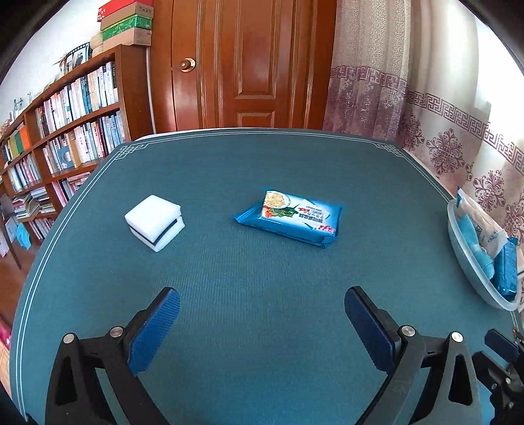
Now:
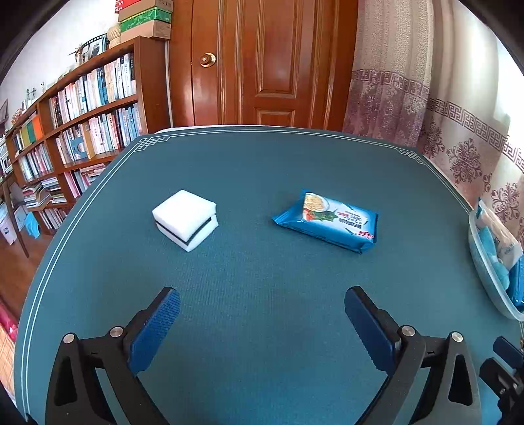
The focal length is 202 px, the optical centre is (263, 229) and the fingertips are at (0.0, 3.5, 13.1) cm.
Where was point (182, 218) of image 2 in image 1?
[150, 221]
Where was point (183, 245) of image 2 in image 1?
[151, 246]
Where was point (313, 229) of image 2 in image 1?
[273, 226]
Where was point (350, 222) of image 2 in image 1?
[311, 217]
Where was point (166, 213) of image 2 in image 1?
[136, 217]
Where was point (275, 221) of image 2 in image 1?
[237, 220]
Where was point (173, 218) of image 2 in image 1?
[142, 221]
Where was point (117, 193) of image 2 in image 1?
[98, 201]
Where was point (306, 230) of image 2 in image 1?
[267, 227]
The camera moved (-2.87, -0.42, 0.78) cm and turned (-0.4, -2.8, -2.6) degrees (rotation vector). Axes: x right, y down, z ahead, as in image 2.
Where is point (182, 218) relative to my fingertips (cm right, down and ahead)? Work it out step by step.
In image 1: (150, 221)
Lens distortion: too large to triangulate
Estimated depth ~ 17.3 cm
Right of the camera ~ -7.3 cm
Down from the camera ~ -1.0 cm
From the fingertips = (right, down, depth) - fingertips = (-7.3, -1.0, 17.3) - (0.0, 3.5, 13.1) = (-7.3, -4.5, 4.2) cm
If I closed now, would that point be between the fingertips? no
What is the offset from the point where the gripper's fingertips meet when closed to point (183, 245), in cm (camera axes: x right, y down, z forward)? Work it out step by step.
In image 1: (151, 246)
Lens distortion: too large to triangulate
Estimated depth ~ 17.6 cm
Right of the camera ~ -7.4 cm
Down from the camera ~ 1.5 cm
From the fingertips = (right, down, depth) - fingertips = (-7.4, 1.5, 17.6) - (0.0, 3.5, 13.1) = (-7.4, -2.0, 4.5) cm
If I closed now, would that point be between the fingertips? no
